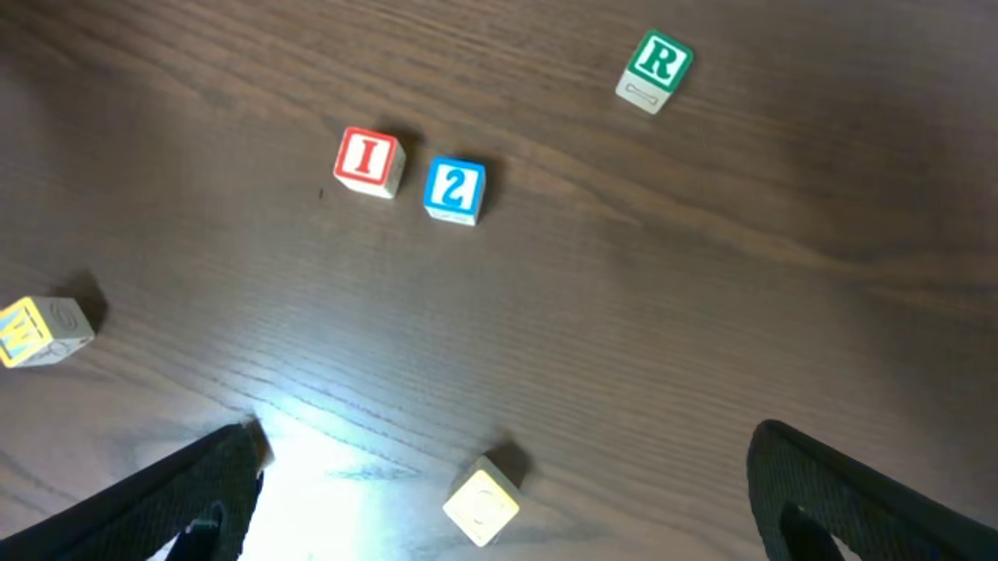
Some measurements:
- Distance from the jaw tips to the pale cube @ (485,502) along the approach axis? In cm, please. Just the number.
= 12
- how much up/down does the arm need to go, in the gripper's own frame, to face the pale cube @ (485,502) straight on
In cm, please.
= down: 15
